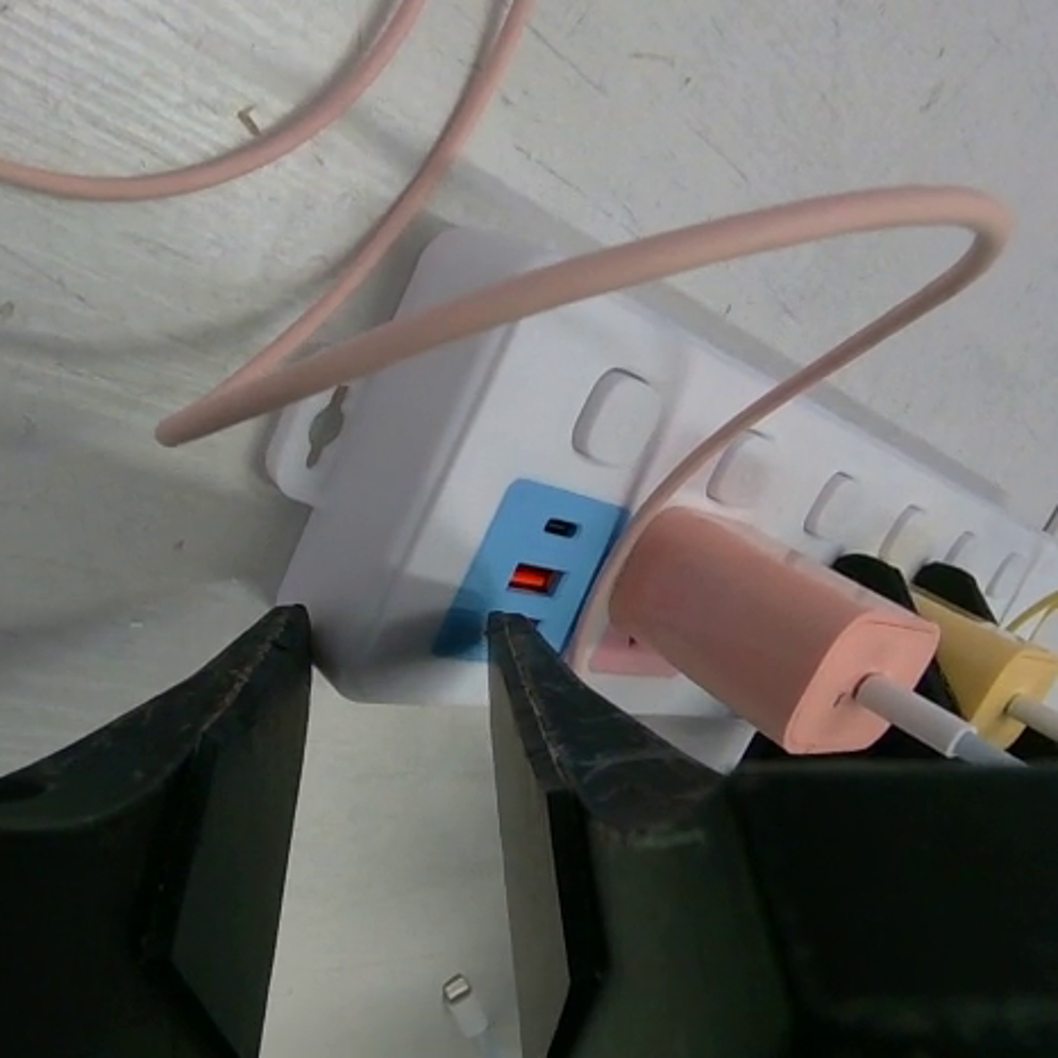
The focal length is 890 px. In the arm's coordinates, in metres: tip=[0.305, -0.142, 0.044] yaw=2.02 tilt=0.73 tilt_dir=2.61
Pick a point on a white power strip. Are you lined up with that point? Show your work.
White power strip: pixel (577, 398)
Going straight down, the gripper lands at: (400, 630)
Error right in the image ≈ 0.030 m
Error up in the image ≈ 0.037 m
Image right, in the arm's axes = (cos(yaw), sin(yaw)) = (cos(2.02), sin(2.02)) = (-0.434, 0.901)
Image up, in the arm's axes = (-sin(yaw), cos(yaw)) = (-0.901, -0.434)
Move = error right × image right + error up × image up = 0.030 × (-0.434, 0.901) + 0.037 × (-0.901, -0.434) = (-0.046, 0.011) m
Target = tip + move = (0.305, -0.142) + (-0.046, 0.011) = (0.259, -0.131) m
Distance to move = √((-0.046)² + 0.011²) = 0.047 m
Lined up (within 0.02 m)? 0.047 ≥ 0.02, so no
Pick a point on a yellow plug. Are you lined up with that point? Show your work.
Yellow plug: pixel (991, 668)
Going straight down, the gripper lands at: (400, 630)
Error right in the image ≈ 0.133 m
Error up in the image ≈ -0.041 m
Image right, in the arm's axes = (cos(yaw), sin(yaw)) = (cos(2.02), sin(2.02)) = (-0.434, 0.901)
Image up, in the arm's axes = (-sin(yaw), cos(yaw)) = (-0.901, -0.434)
Move = error right × image right + error up × image up = 0.133 × (-0.434, 0.901) + (-0.041) × (-0.901, -0.434) = (-0.021, 0.138) m
Target = tip + move = (0.305, -0.142) + (-0.021, 0.138) = (0.284, -0.004) m
Distance to move = √((-0.021)² + 0.138²) = 0.140 m
Lined up (within 0.02 m)? 0.140 ≥ 0.02, so no
